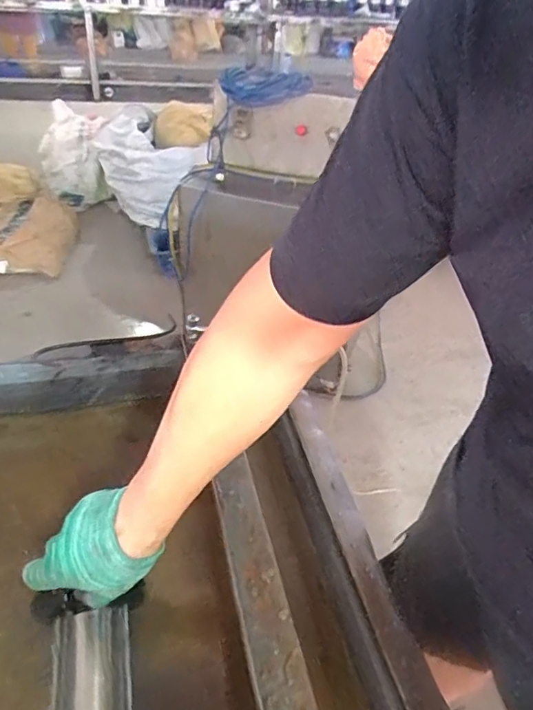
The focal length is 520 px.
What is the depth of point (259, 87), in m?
1.597
